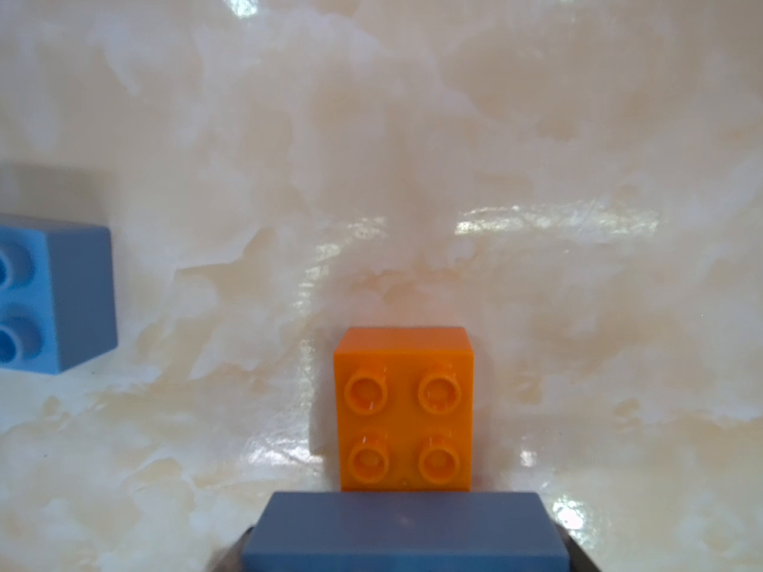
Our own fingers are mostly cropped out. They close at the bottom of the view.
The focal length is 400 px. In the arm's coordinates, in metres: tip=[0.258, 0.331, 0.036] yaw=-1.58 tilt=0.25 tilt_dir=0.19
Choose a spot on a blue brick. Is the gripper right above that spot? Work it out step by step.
Blue brick: at (407, 571)
Going straight down, the gripper lands at: (396, 558)
Error right in the picture: about 0.003 m
Error up in the picture: about 0.012 m, ignoring height (the point only appears below the landing spot because of the viewpoint)
Picture right, in the arm's axes = (cos(yaw), sin(yaw)) = (cos(-1.58), sin(-1.58)) = (-0.009, -1.000)
Picture up, in the arm's axes = (-sin(yaw), cos(yaw)) = (1.000, -0.009)
Move = error right * picture right + error up * picture up = 0.003 * (-0.009, -1.000) + 0.012 * (1.000, -0.009) = (0.012, -0.003) m
New position = tip + move = (0.258, 0.331) + (0.012, -0.003) = (0.270, 0.328) m
Distance to move = sqrt(0.012^2 + (-0.003)^2) = 0.012 m
Lined up (within 0.02 m)? 0.012 < 0.02, so yes
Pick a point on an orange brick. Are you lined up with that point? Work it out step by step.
Orange brick: at (404, 411)
Going straight down, the gripper lands at: (396, 558)
Error right in the picture: about 0.002 m
Error up in the picture: about 0.033 m
Picture right, in the arm's axes = (cos(yaw), sin(yaw)) = (cos(-1.58), sin(-1.58)) = (-0.009, -1.000)
Picture up, in the arm's axes = (-sin(yaw), cos(yaw)) = (1.000, -0.009)
Move = error right * picture right + error up * picture up = 0.002 * (-0.009, -1.000) + 0.033 * (1.000, -0.009) = (0.033, -0.002) m
New position = tip + move = (0.258, 0.331) + (0.033, -0.002) = (0.291, 0.329) m
Distance to move = sqrt(0.033^2 + (-0.002)^2) = 0.033 m
Lined up (within 0.02 m)? 0.033 >= 0.02, so no
